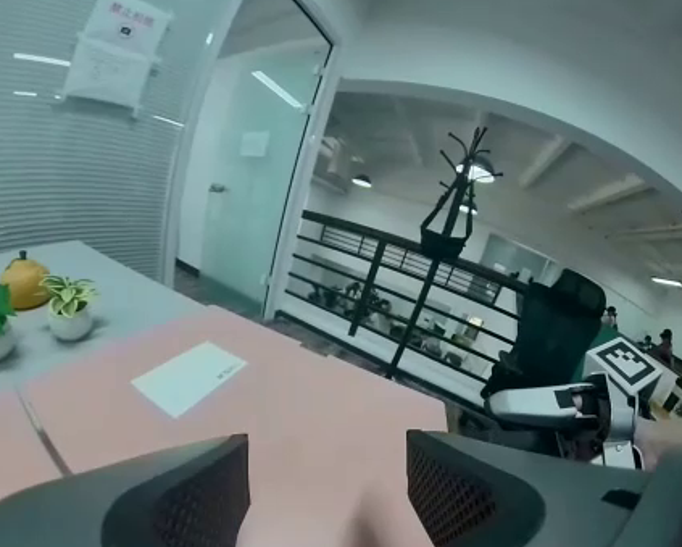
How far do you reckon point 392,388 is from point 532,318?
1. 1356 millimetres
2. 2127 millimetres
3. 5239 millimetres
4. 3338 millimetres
1
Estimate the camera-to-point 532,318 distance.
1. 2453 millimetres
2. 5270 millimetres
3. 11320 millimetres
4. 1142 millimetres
4
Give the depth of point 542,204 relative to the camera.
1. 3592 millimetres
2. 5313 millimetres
1
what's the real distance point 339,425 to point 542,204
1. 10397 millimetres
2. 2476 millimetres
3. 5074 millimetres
3
